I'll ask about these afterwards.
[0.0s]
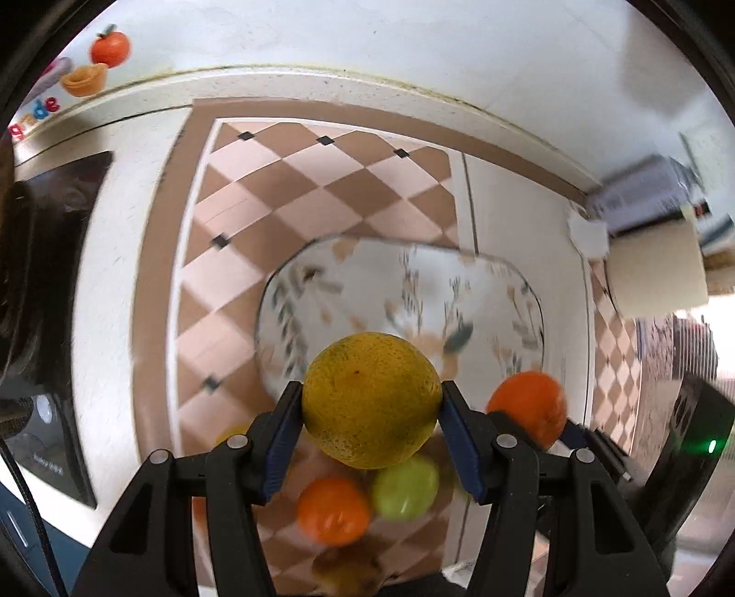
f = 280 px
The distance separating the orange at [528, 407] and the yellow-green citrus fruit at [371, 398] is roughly 117 millimetres.
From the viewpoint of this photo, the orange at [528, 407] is 147 millimetres away.
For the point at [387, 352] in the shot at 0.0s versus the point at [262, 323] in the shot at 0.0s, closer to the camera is the point at [387, 352] in the shot at 0.0s.
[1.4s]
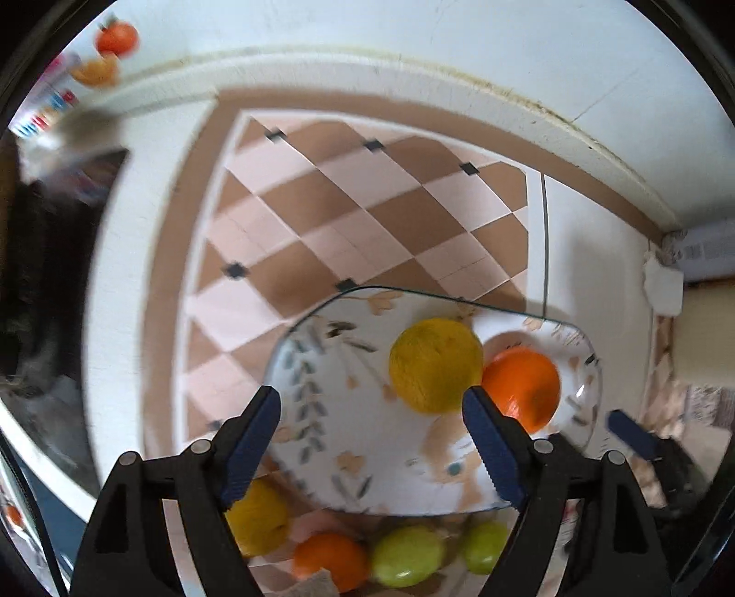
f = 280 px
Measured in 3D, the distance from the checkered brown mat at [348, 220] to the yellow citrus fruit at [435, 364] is 120 millimetres.
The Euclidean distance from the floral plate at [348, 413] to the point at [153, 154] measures 297 millimetres.
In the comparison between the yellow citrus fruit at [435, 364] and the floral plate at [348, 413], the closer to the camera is the yellow citrus fruit.
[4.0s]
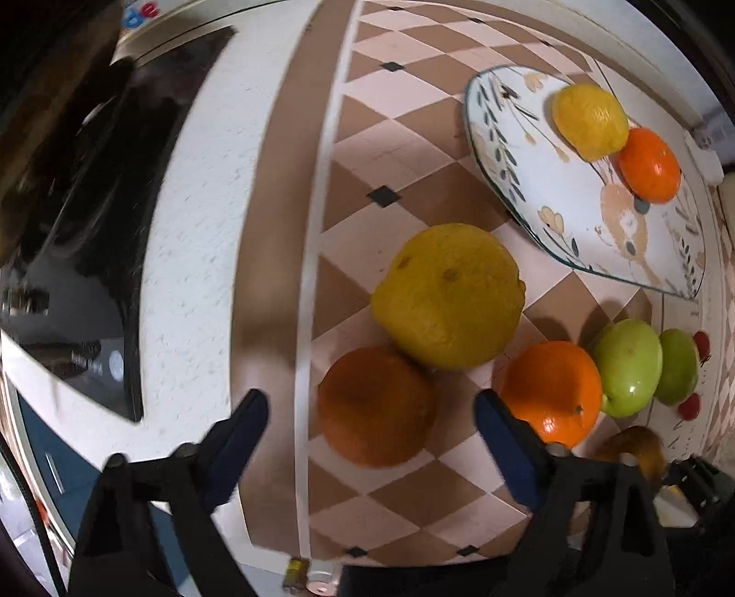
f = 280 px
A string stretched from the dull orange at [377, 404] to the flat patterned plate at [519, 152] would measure 170 millimetres.
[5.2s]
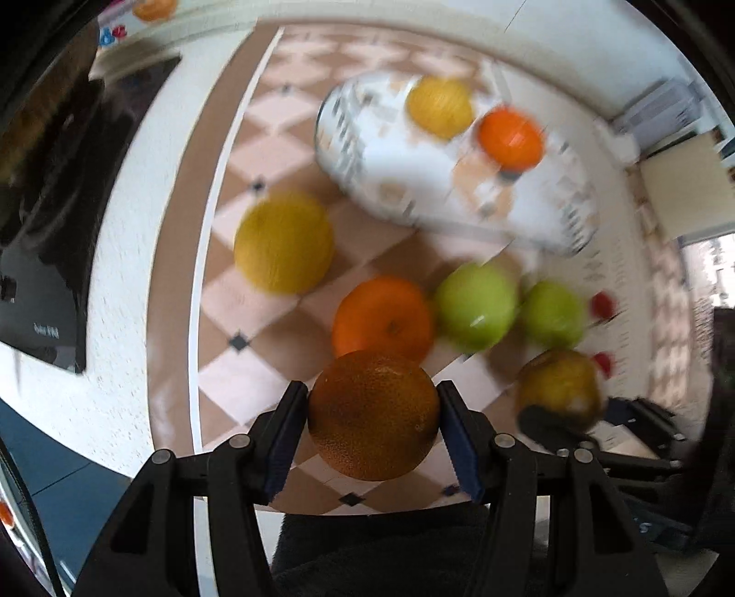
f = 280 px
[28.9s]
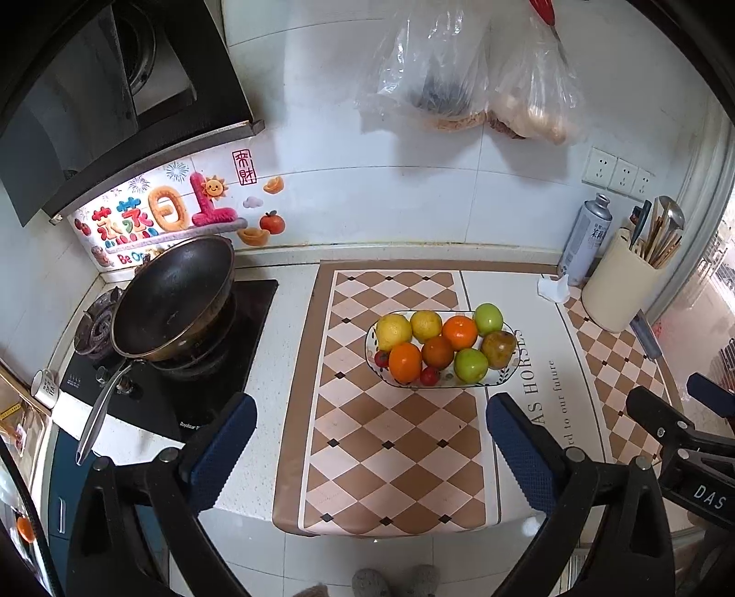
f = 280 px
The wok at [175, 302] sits 522 millimetres from the camera.
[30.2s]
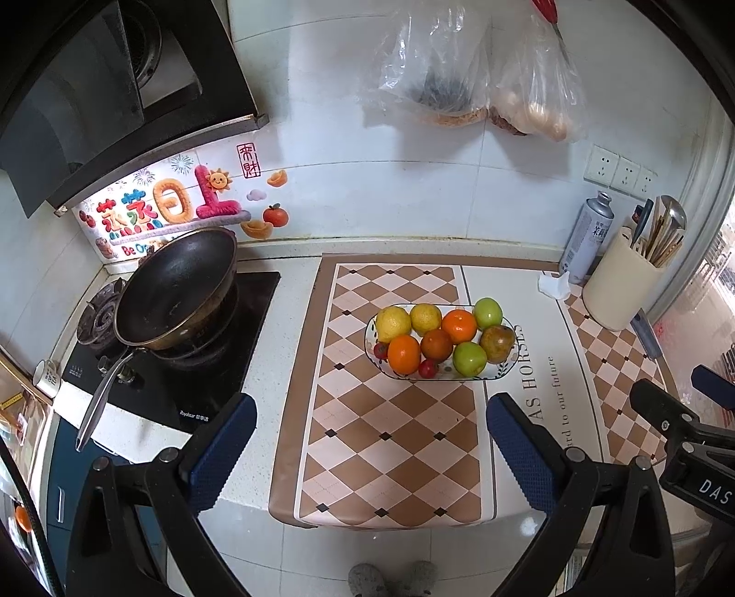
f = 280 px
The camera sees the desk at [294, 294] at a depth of 597 millimetres.
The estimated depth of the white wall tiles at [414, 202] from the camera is 566 millimetres.
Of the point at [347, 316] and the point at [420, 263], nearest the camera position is the point at [347, 316].
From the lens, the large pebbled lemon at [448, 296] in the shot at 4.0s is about 92 millimetres away.
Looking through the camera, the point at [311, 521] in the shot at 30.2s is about 322 millimetres away.
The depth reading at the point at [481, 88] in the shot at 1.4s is 170 millimetres.
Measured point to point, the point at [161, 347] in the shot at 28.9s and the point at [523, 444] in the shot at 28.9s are 457 millimetres apart.
